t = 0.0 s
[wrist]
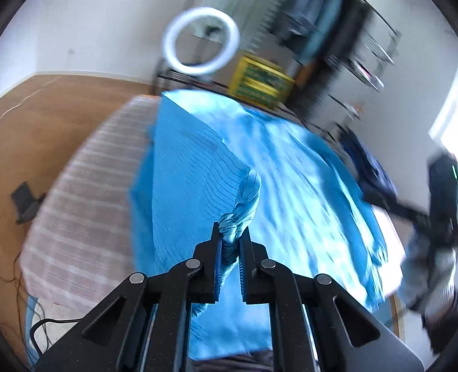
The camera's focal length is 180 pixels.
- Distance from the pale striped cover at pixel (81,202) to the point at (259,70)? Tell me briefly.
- Close to 41.5 in.
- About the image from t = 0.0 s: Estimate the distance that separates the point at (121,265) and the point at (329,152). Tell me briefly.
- 28.1 in or so.
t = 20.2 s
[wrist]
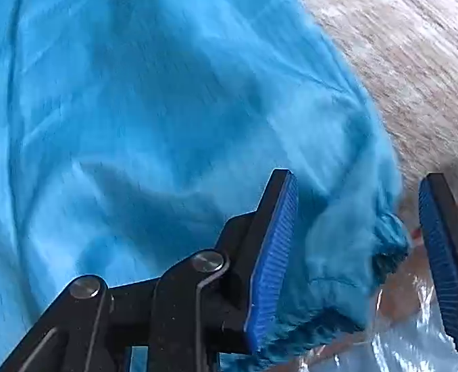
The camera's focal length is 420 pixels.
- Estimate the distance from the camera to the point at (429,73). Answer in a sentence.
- The depth is 8.2 in.
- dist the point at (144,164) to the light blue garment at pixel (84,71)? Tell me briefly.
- 3.9 in
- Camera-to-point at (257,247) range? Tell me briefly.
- Around 3.5 in.
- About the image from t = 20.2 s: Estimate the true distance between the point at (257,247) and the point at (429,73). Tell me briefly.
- 6.9 in
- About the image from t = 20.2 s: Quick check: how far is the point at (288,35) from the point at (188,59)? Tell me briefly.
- Around 2.2 in, point to point.
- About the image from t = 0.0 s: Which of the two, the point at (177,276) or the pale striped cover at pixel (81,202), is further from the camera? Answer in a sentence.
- That would be the pale striped cover at pixel (81,202).
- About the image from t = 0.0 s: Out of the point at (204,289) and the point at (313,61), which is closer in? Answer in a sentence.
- I'd say the point at (204,289).
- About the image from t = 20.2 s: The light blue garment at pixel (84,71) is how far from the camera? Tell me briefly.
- Depth: 9.6 in.
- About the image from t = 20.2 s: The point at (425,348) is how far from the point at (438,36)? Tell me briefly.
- Straight line: 14.3 in.
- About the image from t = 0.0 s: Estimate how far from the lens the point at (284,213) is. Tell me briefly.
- Around 13.7 in.
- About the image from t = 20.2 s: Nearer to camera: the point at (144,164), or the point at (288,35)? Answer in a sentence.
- Pretty sure it's the point at (144,164).
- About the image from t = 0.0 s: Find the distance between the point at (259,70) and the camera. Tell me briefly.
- Looks like 35.2 in.
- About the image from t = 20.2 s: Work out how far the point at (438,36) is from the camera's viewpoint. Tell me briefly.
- Roughly 8.7 in.
